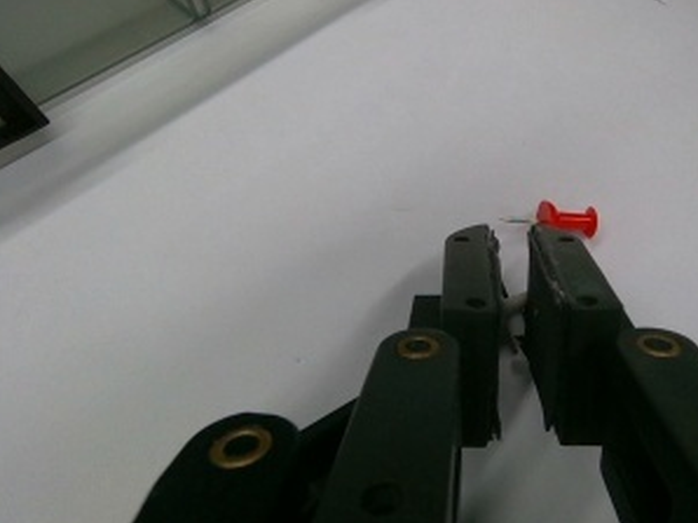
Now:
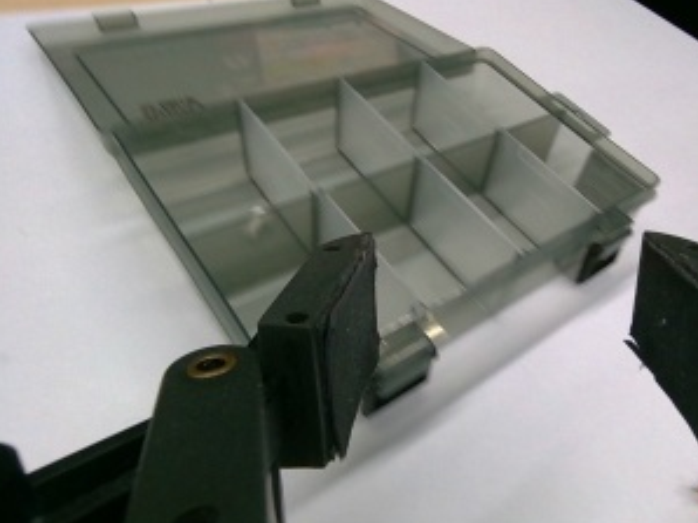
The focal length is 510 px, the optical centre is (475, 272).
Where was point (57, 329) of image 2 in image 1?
out of view
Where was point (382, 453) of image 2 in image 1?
out of view
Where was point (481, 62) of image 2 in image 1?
out of view
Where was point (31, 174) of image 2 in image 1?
out of view
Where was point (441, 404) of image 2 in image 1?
[93, 158]
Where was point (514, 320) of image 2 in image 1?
[241, 26]
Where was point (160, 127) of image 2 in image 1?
out of view
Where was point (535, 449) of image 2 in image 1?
[253, 200]
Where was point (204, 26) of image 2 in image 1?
out of view
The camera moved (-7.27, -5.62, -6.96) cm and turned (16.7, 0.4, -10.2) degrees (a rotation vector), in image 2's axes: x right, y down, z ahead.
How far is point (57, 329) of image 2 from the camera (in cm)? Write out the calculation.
Same point in image 1: out of view, so can't triangulate
Depth: about 17.5 cm
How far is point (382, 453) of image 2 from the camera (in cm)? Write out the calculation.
Same point in image 1: out of view, so can't triangulate
Depth: about 17.3 cm
